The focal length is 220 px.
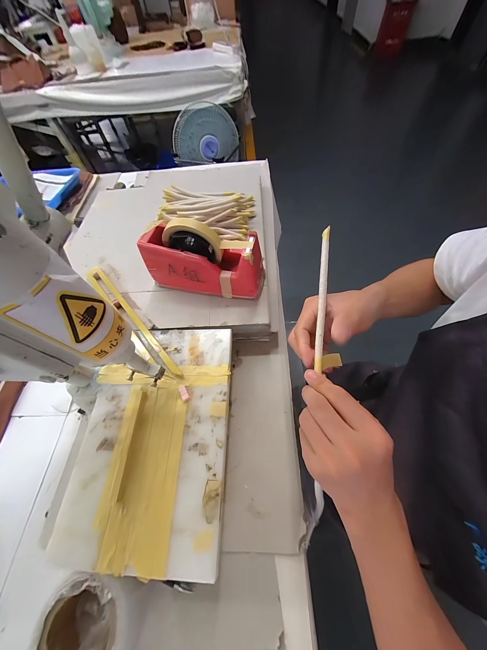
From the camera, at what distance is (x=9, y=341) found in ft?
0.455

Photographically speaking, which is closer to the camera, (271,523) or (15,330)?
(15,330)

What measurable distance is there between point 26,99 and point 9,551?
6.414ft

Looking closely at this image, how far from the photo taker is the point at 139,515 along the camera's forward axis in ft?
0.857

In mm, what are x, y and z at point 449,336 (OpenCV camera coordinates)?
(240, 13, 260)

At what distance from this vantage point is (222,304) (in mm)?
400

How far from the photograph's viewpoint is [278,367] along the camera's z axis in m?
0.400

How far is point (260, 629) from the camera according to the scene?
25.3 cm

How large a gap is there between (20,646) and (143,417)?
10.98 inches

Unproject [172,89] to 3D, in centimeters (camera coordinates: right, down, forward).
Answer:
(-40.0, -132.1, 125.2)

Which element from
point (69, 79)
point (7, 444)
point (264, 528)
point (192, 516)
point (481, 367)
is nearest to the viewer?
point (481, 367)

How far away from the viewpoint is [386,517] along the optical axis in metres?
0.197

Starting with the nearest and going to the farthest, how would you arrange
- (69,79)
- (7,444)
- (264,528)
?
(264,528) < (7,444) < (69,79)

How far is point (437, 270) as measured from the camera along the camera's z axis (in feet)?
1.105

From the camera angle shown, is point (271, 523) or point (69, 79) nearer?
point (271, 523)

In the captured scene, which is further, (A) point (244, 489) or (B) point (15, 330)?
(A) point (244, 489)

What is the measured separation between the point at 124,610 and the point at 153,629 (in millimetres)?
44

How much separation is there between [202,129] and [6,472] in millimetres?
1641

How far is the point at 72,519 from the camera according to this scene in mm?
264

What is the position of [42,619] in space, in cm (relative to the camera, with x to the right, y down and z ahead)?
(-21.4, 31.3, 23.8)

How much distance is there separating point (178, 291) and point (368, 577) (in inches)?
16.86

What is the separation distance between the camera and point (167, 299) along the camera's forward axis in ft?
1.357

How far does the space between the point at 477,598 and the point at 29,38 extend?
10.018 feet
